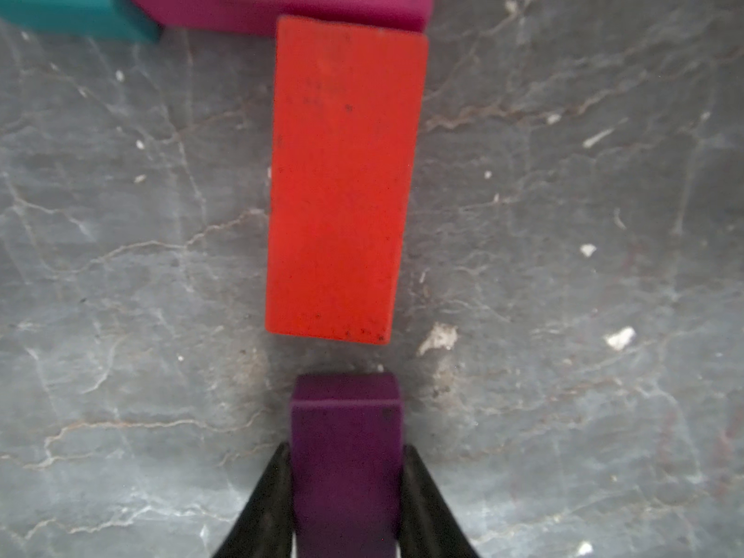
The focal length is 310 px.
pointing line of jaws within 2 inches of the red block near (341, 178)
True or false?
False.

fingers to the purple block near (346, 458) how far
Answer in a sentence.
Right now, the purple block near (346, 458) is 0.8 inches from the gripper tips.

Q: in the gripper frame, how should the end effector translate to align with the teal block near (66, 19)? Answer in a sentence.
The alignment correction needed for the teal block near (66, 19) in the gripper frame is 2.4 inches to the left and 4.1 inches up.

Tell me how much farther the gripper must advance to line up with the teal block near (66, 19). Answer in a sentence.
Moving straight along its axis, the tool tip reaches the level of the teal block near (66, 19) after 0.7 inches.

